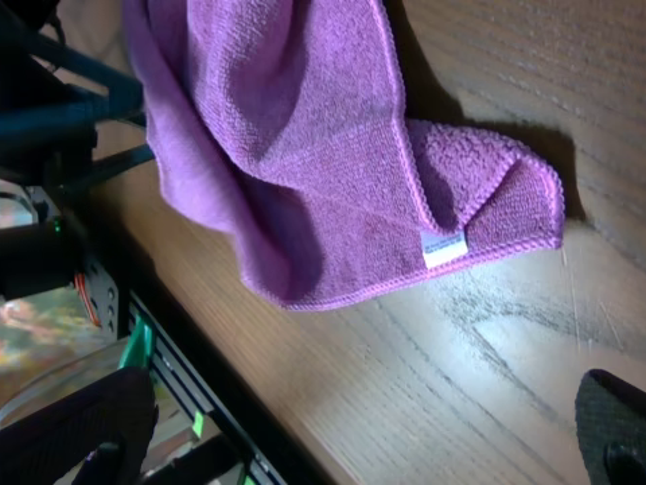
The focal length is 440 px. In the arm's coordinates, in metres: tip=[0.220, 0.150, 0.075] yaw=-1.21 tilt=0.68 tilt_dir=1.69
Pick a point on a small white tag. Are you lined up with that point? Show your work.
Small white tag: pixel (443, 248)
Where the gripper would land if it went straight down: (508, 283)
Gap right in the picture ≈ -0.025 m
Gap up in the picture ≈ 0.010 m
Picture right, in the arm's axes = (cos(yaw), sin(yaw)) = (cos(-1.21), sin(-1.21)) = (0.353, -0.936)
Picture up, in the arm's axes = (-sin(yaw), cos(yaw)) = (0.936, 0.353)
Move = gap right × picture right + gap up × picture up = -0.025 × (0.353, -0.936) + 0.010 × (0.936, 0.353) = (0.001, 0.027) m
New position = tip + move = (0.220, 0.150) + (0.001, 0.027) = (0.221, 0.177) m
Distance to move = √(0.001² + 0.027²) = 0.027 m
Lined up (within 0.02 m)? 0.027 ≥ 0.02, so no
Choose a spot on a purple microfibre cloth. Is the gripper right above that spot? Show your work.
Purple microfibre cloth: pixel (300, 167)
Where the gripper would land if it went straight down: (508, 283)
Gap right in the picture ≈ -0.083 m
Gap up in the picture ≈ 0.039 m
Picture right, in the arm's axes = (cos(yaw), sin(yaw)) = (cos(-1.21), sin(-1.21)) = (0.353, -0.936)
Picture up, in the arm's axes = (-sin(yaw), cos(yaw)) = (0.936, 0.353)
Move = gap right × picture right + gap up × picture up = -0.083 × (0.353, -0.936) + 0.039 × (0.936, 0.353) = (0.007, 0.091) m
New position = tip + move = (0.220, 0.150) + (0.007, 0.091) = (0.227, 0.241) m
Distance to move = √(0.007² + 0.091²) = 0.091 m
Lined up (within 0.02 m)? 0.091 ≥ 0.02, so no
